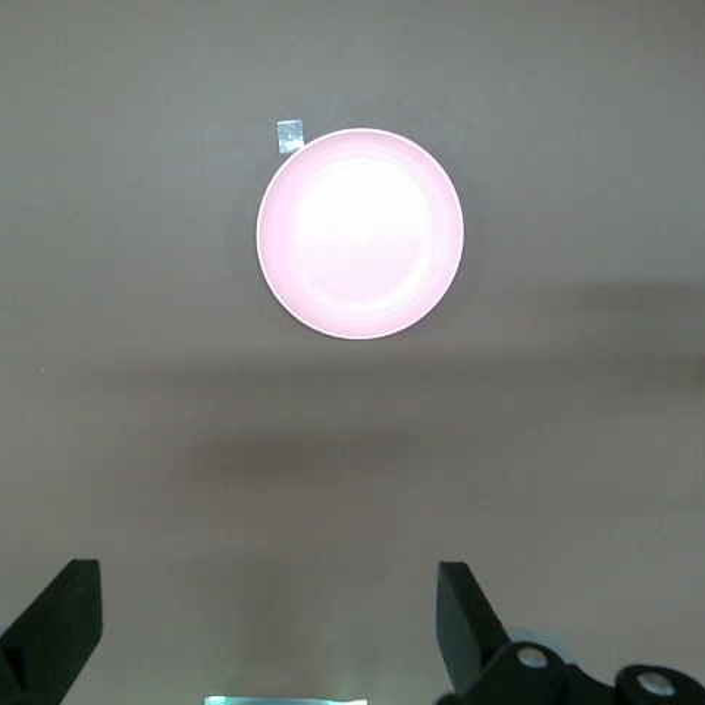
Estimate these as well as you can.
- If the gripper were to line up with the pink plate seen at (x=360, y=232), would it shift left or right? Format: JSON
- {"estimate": "right"}
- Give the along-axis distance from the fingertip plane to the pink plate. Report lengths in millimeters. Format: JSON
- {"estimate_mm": 411}
